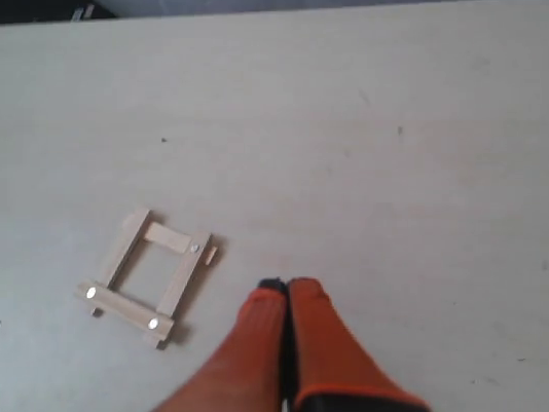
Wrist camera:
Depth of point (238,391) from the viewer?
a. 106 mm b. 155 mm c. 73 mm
c
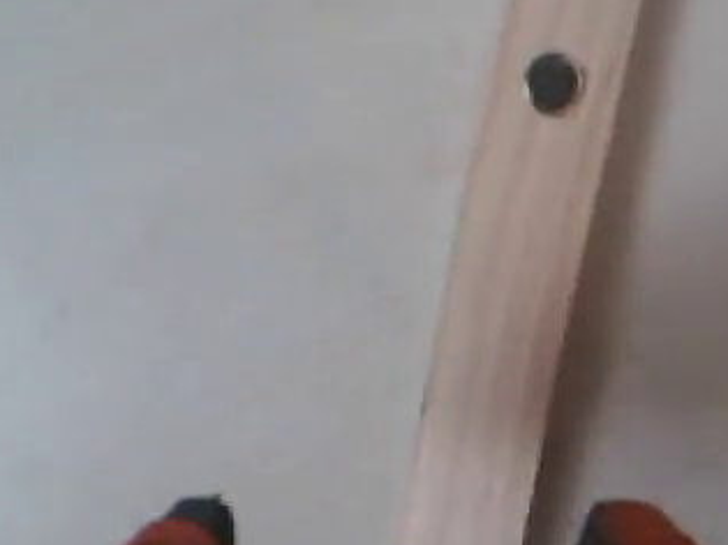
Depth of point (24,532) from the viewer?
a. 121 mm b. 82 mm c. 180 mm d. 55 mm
c
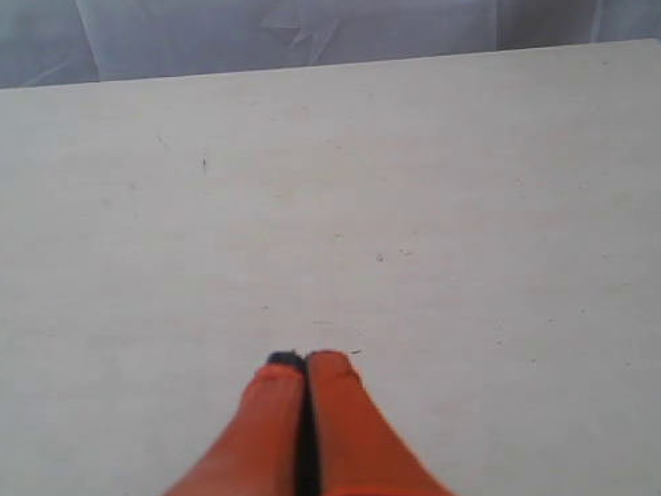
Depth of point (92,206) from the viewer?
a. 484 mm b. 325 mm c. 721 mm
a
